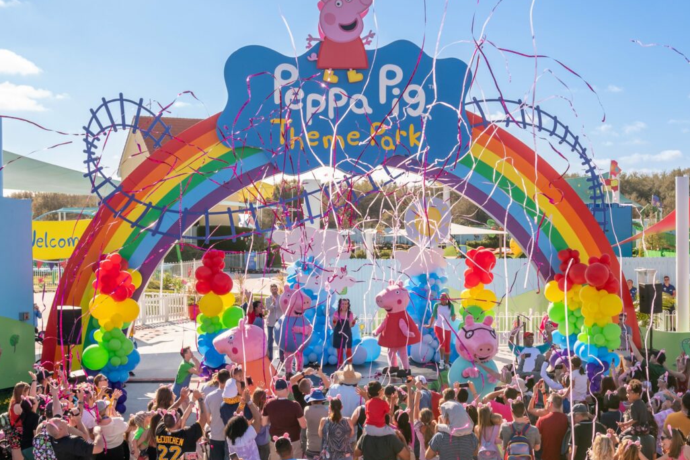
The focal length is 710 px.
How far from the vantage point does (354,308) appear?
18.9 meters

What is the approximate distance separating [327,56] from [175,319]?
417 inches

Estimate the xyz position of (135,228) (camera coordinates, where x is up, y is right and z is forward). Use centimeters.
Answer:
(2, -327, 1102)

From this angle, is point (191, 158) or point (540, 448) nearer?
point (540, 448)

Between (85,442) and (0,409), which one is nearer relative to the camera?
(85,442)

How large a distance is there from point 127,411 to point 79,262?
2.55m

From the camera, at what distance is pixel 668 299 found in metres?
18.1

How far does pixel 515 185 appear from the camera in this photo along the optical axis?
37.6 feet

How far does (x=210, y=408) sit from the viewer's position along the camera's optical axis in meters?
5.94

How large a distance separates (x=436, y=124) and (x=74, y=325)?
632 cm

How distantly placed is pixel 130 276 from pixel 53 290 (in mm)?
15943

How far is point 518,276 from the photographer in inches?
702

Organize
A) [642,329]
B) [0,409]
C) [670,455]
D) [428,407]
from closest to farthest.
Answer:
[670,455] → [428,407] → [0,409] → [642,329]

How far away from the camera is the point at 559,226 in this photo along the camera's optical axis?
447 inches

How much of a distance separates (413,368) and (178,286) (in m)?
12.3

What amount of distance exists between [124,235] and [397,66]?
16.7 ft

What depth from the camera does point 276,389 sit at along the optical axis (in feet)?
19.8

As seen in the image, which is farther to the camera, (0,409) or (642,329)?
(642,329)

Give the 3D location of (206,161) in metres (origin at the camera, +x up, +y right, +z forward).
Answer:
(1.08, -2.20, 11.18)

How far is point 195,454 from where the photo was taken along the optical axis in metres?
4.95

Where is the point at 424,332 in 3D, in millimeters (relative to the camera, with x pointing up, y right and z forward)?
(-1777, 1382, 12289)

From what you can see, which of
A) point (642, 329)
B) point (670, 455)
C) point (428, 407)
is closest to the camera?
point (670, 455)

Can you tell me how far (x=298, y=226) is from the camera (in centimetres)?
1247
